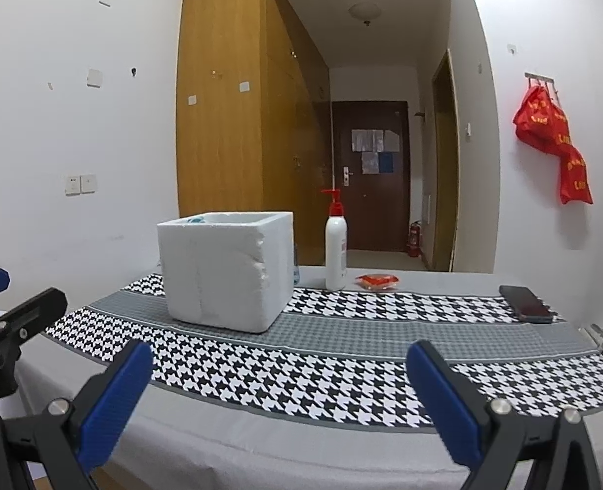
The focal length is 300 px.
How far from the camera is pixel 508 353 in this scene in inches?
13.04

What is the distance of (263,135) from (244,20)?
2.587 feet

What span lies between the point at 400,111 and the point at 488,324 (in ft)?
12.730

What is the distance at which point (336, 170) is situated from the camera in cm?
401.9

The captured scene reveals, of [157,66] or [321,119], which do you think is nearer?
[157,66]

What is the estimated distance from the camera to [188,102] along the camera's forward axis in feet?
5.463

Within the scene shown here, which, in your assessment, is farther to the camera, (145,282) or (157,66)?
(157,66)

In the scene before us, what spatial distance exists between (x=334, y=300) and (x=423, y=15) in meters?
2.867

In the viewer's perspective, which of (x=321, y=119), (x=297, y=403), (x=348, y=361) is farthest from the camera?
(x=321, y=119)

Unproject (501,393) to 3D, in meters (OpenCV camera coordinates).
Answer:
(0.230, 0.164, 0.256)

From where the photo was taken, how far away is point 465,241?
185.7 centimetres

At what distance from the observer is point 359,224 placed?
408.3 cm

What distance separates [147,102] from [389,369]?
1.761 metres

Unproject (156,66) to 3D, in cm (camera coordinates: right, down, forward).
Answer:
(-84.8, -109.0, 144.4)

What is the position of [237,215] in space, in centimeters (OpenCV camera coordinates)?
(-12.1, -5.8, 56.9)

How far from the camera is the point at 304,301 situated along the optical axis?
55.7 cm

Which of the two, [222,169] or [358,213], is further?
[358,213]

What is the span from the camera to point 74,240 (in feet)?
3.491

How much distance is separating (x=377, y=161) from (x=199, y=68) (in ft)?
9.151

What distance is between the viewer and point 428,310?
0.491 metres

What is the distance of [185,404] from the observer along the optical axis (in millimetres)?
269

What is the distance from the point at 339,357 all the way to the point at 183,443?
0.721ft

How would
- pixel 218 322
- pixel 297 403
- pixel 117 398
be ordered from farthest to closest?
pixel 218 322, pixel 297 403, pixel 117 398
